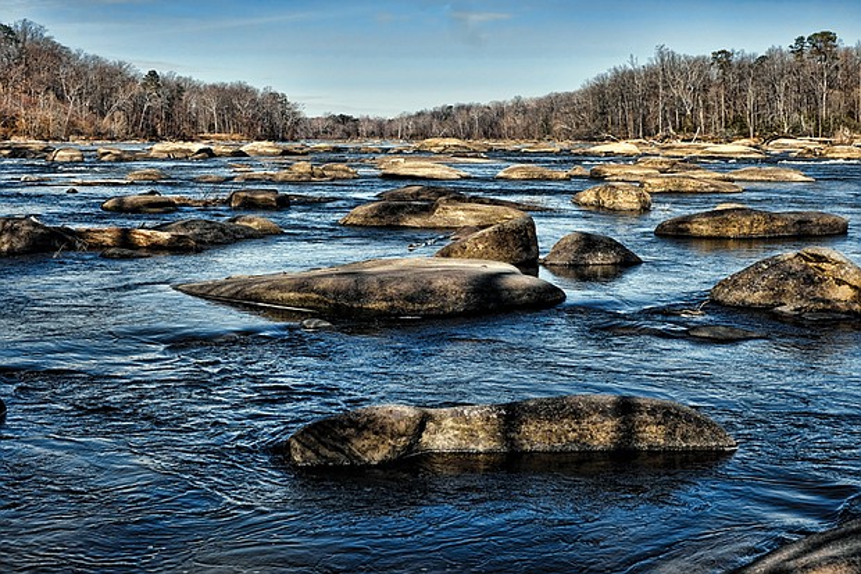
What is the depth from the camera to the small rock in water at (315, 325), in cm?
942.2
